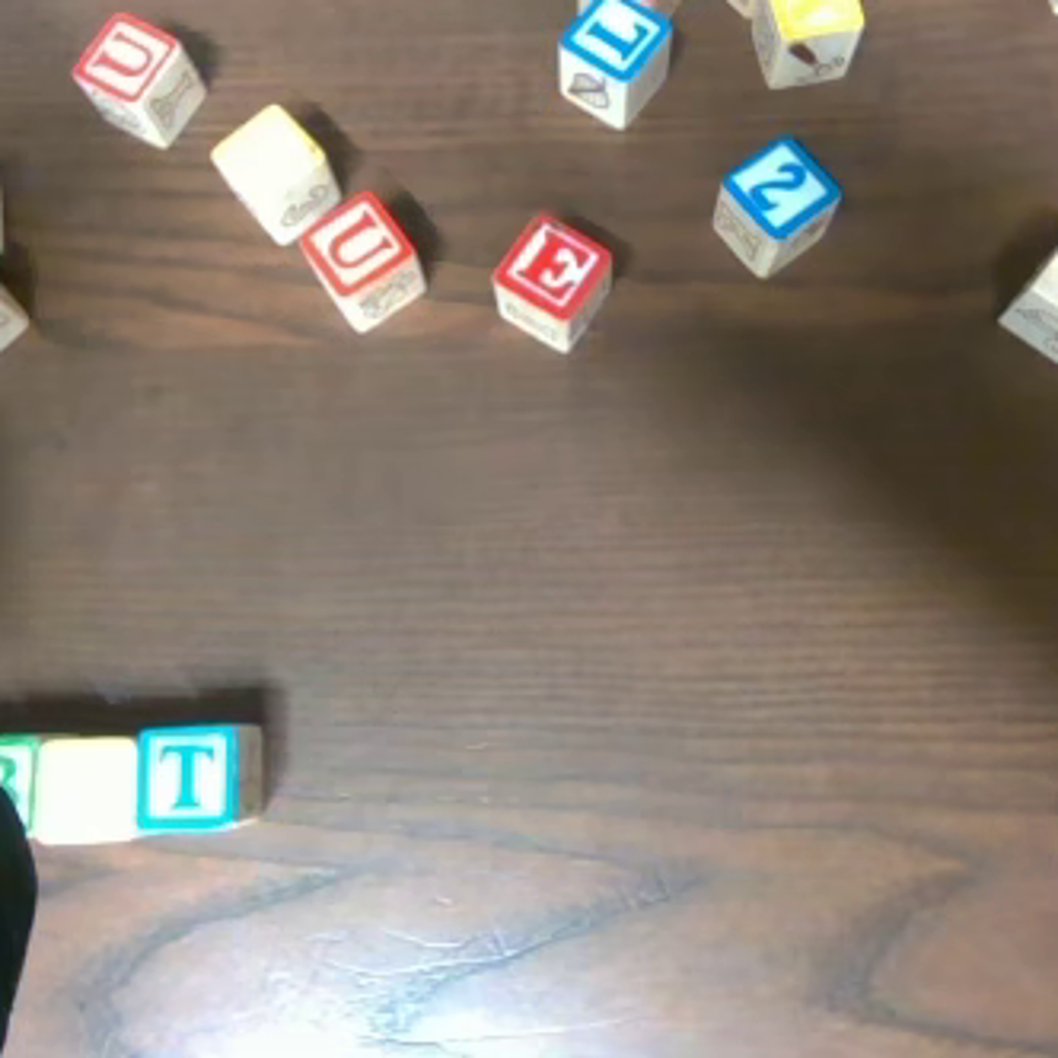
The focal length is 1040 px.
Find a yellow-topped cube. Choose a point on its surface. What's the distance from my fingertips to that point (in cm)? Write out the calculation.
Where the fingertips would meet: pixel (526, 860), depth ≈ 9.5 cm
Yellow-topped cube: pixel (804, 27), depth ≈ 36.2 cm
Ahead = object depth − fingertip depth = 36.2 − 9.5 = 26.7 cm
Right of the fingertips ≈ 9.7 cm
Down from the fingertips ≈ -19.4 cm
Distance = √(ahead² + right² + down²) = √(26.7² + 9.7² + (-19.4)²) = 34.4 cm
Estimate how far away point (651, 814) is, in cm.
32.9
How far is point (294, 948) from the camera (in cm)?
32.4
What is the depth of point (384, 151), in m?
0.391
